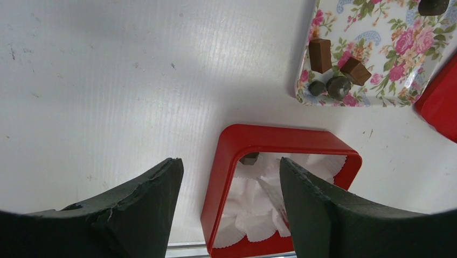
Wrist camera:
Considering the red box at [269, 133] and the tray at [388, 48], the one nearest the gripper tips turns out to be the red box.
